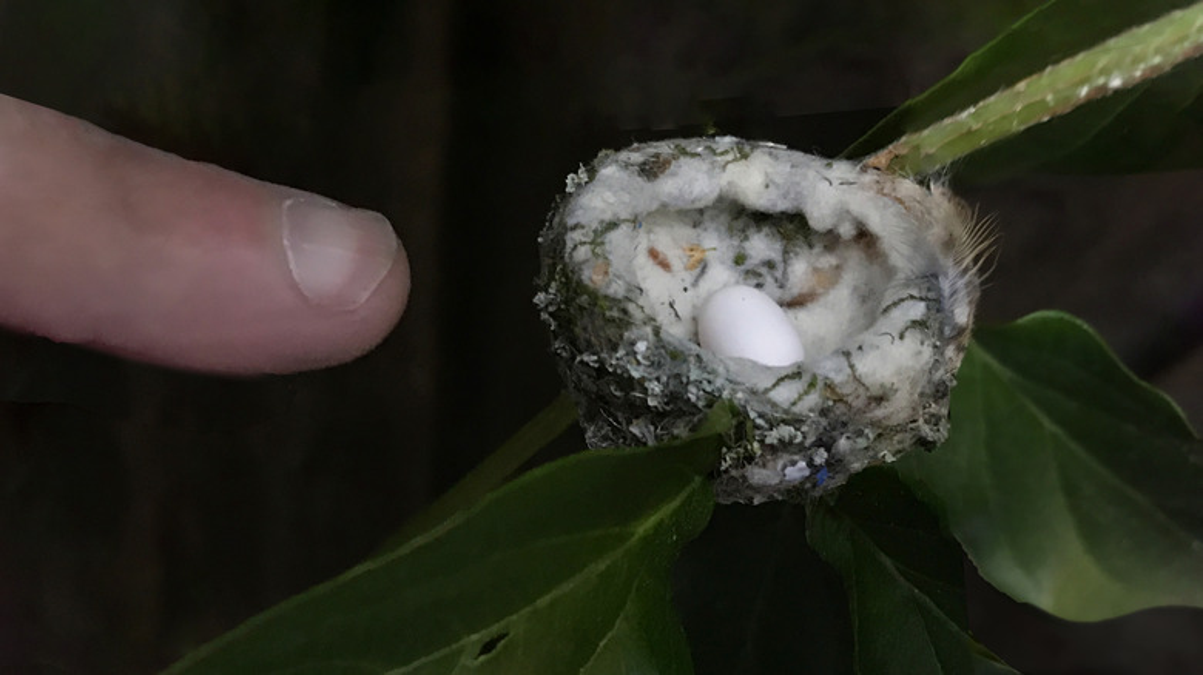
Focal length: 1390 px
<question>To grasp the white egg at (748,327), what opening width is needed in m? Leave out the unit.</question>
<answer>0.007</answer>
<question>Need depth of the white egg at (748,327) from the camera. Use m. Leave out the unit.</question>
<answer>0.144</answer>
